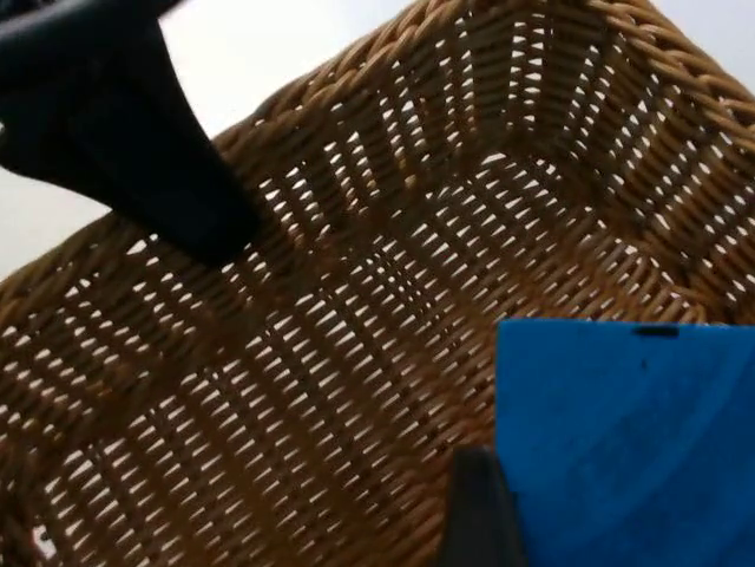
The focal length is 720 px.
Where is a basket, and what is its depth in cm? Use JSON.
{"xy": [493, 160], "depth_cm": 30.7}
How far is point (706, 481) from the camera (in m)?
0.11
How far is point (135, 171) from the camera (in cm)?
20.0
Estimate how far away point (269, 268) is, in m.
0.28
